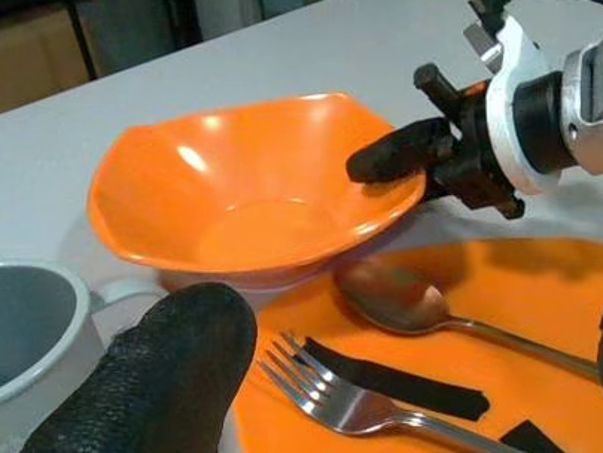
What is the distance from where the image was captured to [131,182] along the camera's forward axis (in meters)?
0.383

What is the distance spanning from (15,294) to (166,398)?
21.3 cm

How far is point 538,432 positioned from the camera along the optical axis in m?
0.246

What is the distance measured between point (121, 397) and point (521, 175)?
25.1 cm

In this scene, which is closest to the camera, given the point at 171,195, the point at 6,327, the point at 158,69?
the point at 6,327

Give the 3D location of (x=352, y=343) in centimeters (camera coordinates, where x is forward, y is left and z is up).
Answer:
(30.3, -2.6, -5.9)

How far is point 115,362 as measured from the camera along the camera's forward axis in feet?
0.238

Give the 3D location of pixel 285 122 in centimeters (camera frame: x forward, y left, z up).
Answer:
(42.2, 1.0, 7.0)

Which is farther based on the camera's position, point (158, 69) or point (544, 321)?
point (158, 69)

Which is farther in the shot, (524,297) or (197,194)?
(197,194)

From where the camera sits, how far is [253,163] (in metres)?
0.424

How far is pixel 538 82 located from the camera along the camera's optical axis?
28.0 cm

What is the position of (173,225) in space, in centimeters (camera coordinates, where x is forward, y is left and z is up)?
(38.6, 7.8, 0.0)

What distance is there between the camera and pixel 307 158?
41.6 centimetres

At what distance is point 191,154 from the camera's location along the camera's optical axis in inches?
16.49

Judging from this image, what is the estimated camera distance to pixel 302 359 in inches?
11.51

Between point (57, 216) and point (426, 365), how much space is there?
0.955 feet

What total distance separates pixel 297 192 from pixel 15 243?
0.621 ft

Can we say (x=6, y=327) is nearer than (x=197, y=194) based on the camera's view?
Yes

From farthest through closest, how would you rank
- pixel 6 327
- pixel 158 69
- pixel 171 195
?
1. pixel 158 69
2. pixel 171 195
3. pixel 6 327

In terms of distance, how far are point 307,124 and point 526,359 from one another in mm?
218

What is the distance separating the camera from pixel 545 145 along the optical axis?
0.275 meters

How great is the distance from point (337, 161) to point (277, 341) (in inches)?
5.75
